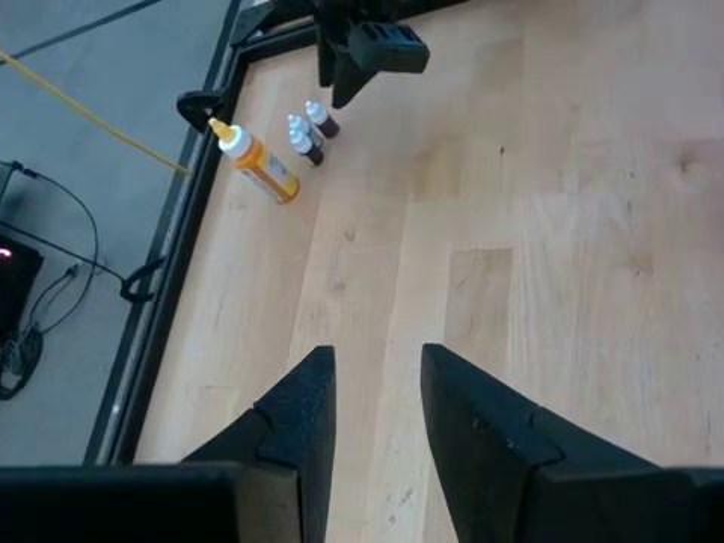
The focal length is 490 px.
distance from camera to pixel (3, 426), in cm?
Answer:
approx. 187.0 cm
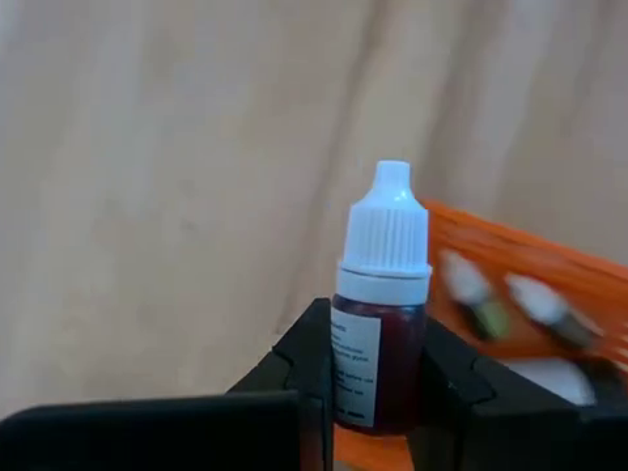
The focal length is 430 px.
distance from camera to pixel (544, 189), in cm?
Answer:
approx. 22.3 cm
